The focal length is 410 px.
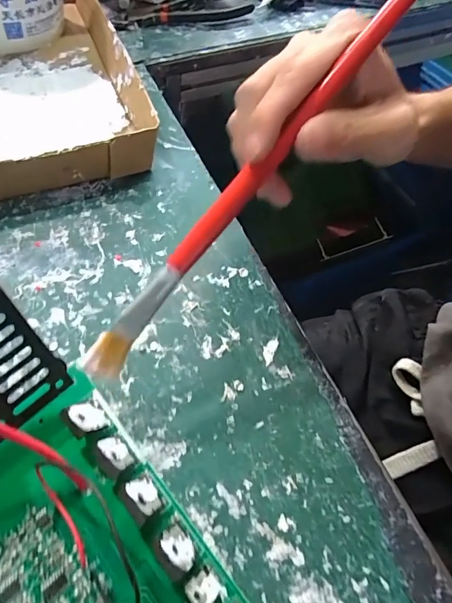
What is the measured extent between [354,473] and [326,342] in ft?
0.862

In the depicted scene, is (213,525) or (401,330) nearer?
(213,525)

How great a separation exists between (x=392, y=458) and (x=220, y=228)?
30.1cm

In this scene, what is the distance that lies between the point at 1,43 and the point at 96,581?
0.411 meters

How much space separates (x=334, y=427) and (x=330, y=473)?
0.021 meters

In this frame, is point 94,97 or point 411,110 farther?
point 94,97

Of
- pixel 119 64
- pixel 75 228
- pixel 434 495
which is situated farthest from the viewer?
pixel 434 495

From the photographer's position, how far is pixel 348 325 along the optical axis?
1.552ft

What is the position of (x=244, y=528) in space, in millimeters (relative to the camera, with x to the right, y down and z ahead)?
(7, 98, 202)

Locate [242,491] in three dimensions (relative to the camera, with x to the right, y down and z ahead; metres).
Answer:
(0.006, 0.086, 0.208)

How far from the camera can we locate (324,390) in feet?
0.776

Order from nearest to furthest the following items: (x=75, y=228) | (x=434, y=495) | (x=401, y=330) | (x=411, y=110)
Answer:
(x=411, y=110)
(x=75, y=228)
(x=434, y=495)
(x=401, y=330)

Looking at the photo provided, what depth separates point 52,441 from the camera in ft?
0.664

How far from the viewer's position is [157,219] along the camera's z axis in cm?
27.6

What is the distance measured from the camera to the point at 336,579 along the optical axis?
0.199m

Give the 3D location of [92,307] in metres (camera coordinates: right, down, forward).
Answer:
(-0.079, 0.002, 0.239)

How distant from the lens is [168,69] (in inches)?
14.73

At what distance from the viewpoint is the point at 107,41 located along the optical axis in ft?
1.098

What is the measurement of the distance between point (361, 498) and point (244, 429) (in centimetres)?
6.0

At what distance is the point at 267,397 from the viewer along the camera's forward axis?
22.9 centimetres

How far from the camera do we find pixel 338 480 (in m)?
0.216

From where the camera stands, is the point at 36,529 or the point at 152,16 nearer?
the point at 36,529

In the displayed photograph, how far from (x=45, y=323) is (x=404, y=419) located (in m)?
0.322
